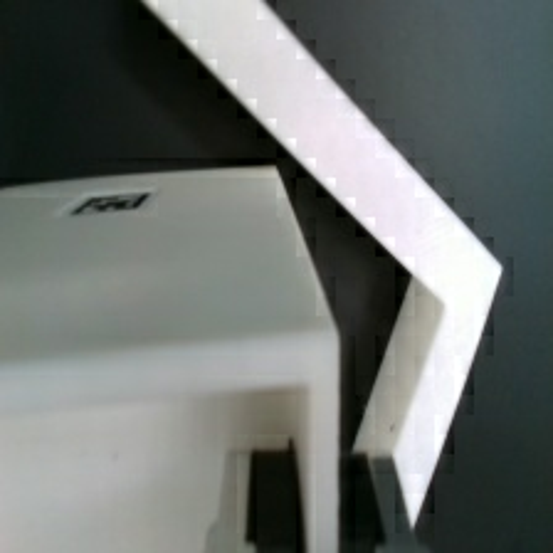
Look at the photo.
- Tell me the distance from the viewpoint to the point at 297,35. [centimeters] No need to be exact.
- 17 centimeters, roughly.
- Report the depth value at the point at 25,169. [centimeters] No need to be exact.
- It's about 16 centimeters away.
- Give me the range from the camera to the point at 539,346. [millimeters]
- The camera is 207 millimeters from the point at 539,346.
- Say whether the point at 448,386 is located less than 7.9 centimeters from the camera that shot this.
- No.
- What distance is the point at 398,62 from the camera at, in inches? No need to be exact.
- The depth is 7 inches.
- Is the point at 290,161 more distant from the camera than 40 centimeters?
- No.
